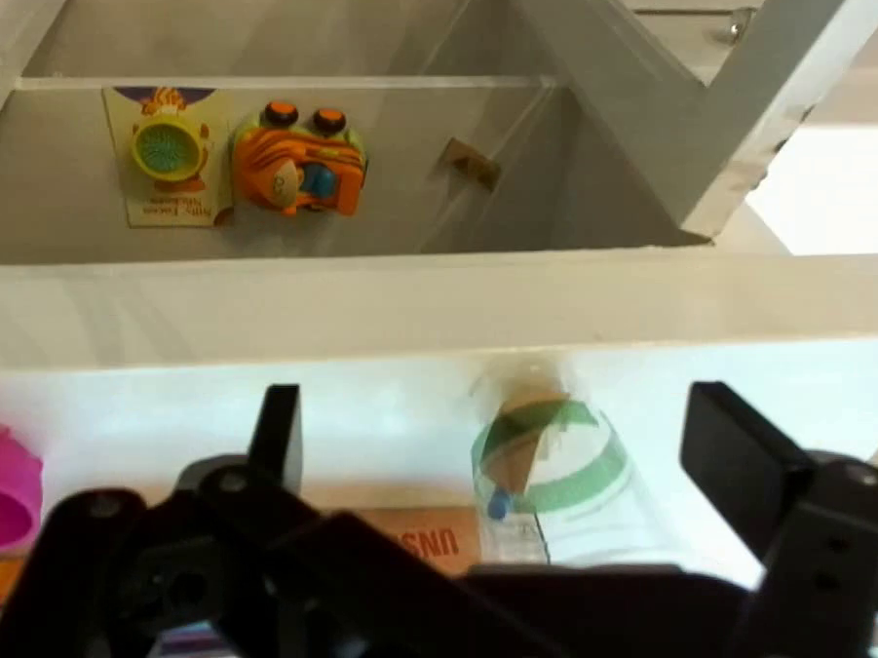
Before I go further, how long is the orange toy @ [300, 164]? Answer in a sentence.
I'd say 121 mm.
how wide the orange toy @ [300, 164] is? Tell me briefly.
Around 81 mm, I'd say.
